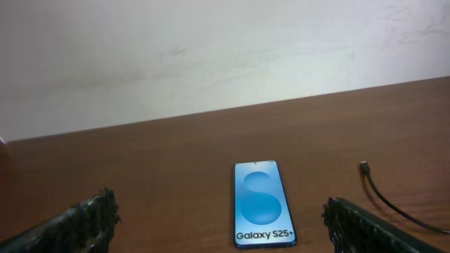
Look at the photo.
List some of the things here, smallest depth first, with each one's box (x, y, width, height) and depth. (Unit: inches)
blue smartphone: [234, 160, 63, 89]; 11.9 in
black cable: [361, 161, 89, 73]; 14.2 in

